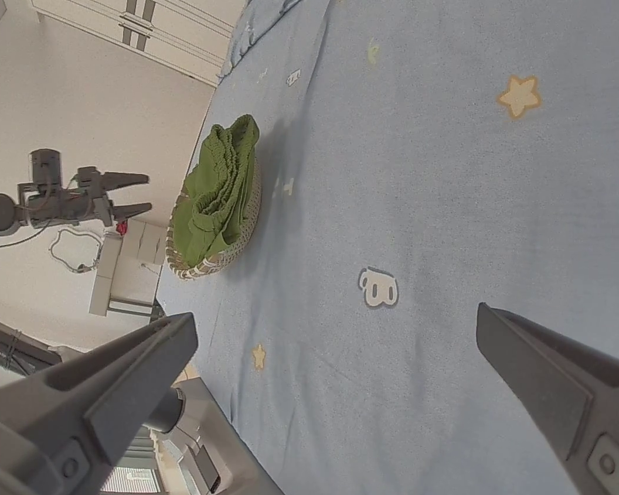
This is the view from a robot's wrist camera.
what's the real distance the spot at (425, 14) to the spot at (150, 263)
346 centimetres.

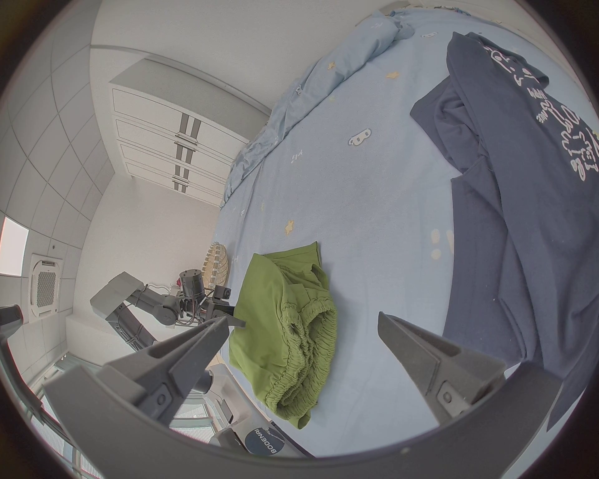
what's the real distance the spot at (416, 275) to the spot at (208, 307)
39 centimetres.

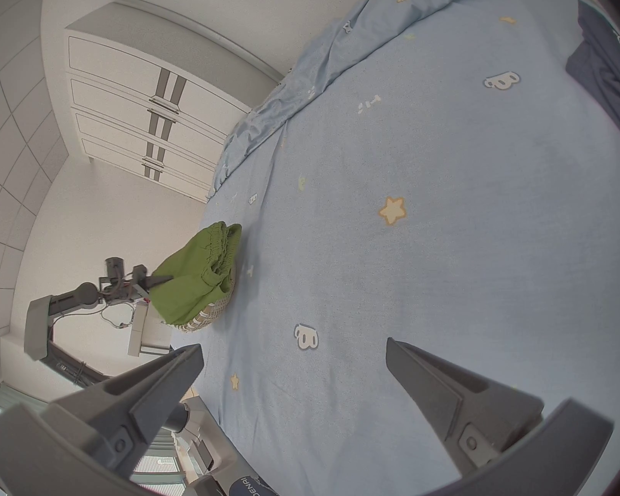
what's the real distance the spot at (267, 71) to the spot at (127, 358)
402 centimetres.

